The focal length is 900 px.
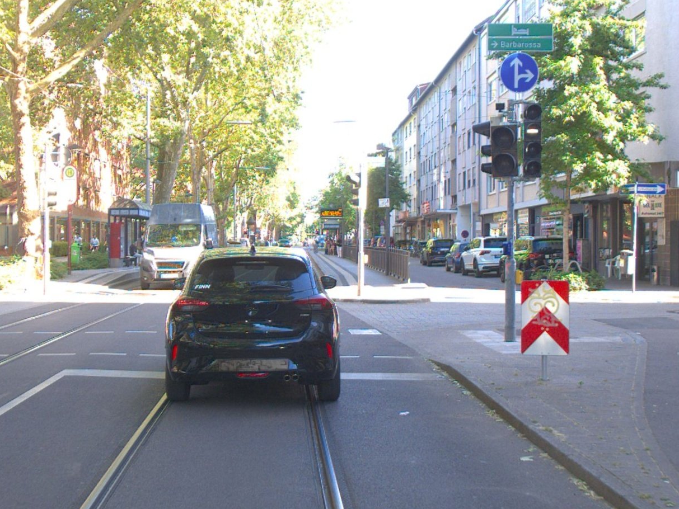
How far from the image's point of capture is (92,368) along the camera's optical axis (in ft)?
34.8

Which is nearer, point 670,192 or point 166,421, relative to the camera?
point 166,421

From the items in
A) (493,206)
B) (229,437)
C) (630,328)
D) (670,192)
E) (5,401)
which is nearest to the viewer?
(229,437)

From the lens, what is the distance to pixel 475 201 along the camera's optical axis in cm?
6601

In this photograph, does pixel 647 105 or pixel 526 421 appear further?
pixel 647 105

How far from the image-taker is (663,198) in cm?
3080

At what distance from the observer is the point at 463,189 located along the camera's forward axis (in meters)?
69.2

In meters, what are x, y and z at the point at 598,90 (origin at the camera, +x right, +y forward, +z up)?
(7.58, 26.97, 4.60)

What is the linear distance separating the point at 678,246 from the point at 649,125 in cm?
465

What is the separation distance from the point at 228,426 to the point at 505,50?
857 centimetres

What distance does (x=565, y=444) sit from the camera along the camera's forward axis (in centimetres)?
663

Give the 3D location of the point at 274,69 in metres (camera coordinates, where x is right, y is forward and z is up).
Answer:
(-4.75, 65.26, 12.82)

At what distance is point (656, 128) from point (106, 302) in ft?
65.3

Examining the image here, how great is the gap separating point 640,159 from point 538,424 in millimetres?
22221

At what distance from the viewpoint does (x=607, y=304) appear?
21.1m

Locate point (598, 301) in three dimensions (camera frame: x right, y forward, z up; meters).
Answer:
(6.14, 21.93, -1.07)

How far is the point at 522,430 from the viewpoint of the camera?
24.8 feet

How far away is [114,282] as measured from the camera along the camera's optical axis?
29.0 metres

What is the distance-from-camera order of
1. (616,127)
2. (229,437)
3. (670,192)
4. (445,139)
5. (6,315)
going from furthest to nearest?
1. (445,139)
2. (670,192)
3. (616,127)
4. (6,315)
5. (229,437)

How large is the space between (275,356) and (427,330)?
7.67 meters

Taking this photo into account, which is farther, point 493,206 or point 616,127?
point 493,206

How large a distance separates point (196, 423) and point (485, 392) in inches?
118

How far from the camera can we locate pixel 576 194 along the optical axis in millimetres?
34470
